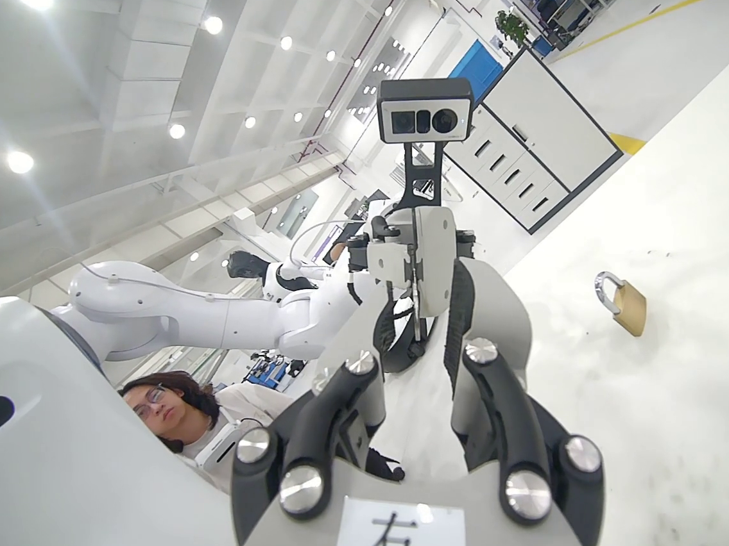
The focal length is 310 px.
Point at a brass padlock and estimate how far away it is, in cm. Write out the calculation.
Pixel: (624, 306)
Edges: (595, 278), (645, 321)
Apparent size = sqrt((645 - 595)**2 + (321 - 278)**2) = 66 px
True size ~ 6.3 cm
Distance from the camera = focal length * true size / apparent size = 310 * 6.3 / 66 = 29.6 cm
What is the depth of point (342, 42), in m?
5.432
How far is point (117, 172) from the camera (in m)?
3.505
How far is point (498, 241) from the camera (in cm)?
264.8
